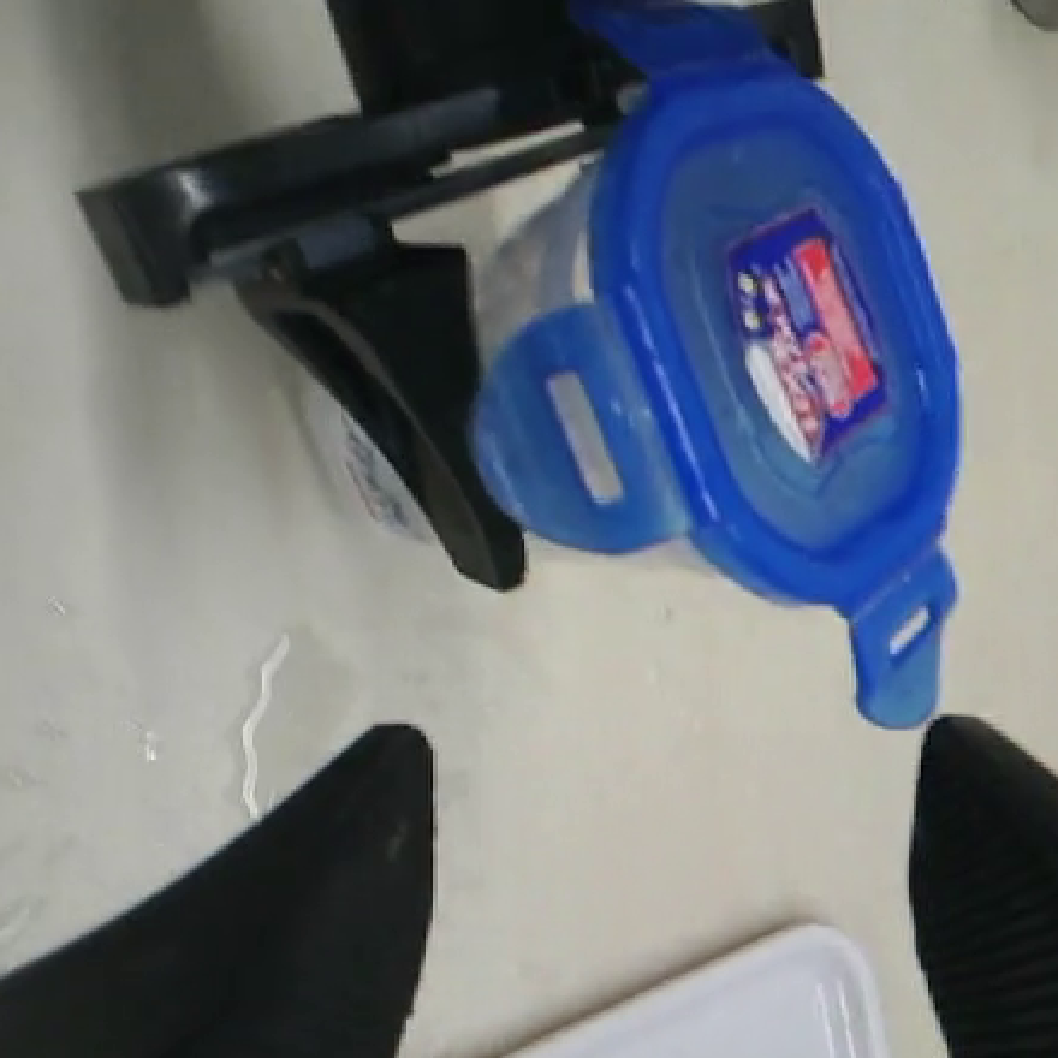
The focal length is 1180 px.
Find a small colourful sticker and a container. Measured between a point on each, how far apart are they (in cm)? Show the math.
Small colourful sticker: pixel (804, 318), depth ≈ 17.6 cm
Container: pixel (724, 366), depth ≈ 16.4 cm
Gap in the image plane ≈ 1.5 cm
Depth gap = 17.6 - 16.4 = 1.2 cm
Distance = sqrt(gap in the image plane^2 + depth gap^2) = sqrt(1.5^2 + 1.2^2) = 1.9 cm
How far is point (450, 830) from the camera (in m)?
0.367
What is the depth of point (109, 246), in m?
0.203
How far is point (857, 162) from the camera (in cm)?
18.6
